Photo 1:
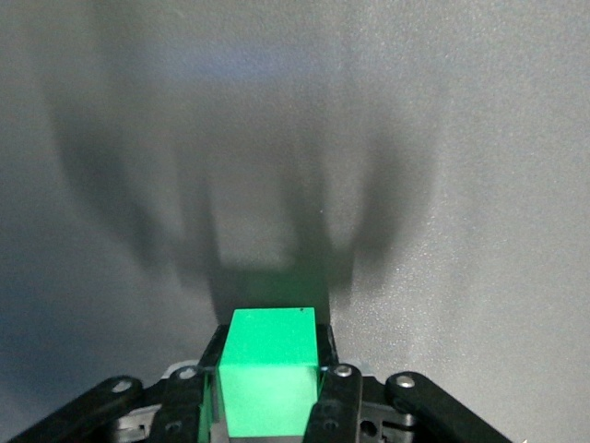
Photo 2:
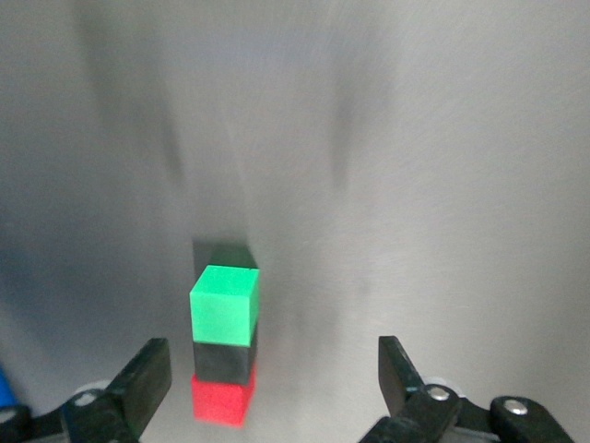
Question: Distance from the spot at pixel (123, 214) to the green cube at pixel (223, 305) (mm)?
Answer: About 90 mm

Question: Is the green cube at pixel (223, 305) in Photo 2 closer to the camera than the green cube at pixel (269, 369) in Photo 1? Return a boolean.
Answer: False

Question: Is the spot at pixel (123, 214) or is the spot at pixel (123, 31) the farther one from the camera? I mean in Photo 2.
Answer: The spot at pixel (123, 214)

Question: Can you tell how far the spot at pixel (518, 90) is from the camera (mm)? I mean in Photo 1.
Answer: About 112 mm

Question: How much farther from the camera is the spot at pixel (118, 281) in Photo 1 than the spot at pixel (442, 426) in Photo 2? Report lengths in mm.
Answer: 69 mm

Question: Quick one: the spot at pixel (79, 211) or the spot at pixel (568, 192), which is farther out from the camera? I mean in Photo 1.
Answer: The spot at pixel (79, 211)

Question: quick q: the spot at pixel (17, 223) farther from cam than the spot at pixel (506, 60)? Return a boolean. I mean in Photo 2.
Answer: True

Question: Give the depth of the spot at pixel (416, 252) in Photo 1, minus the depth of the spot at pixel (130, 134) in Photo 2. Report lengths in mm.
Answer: -63 mm

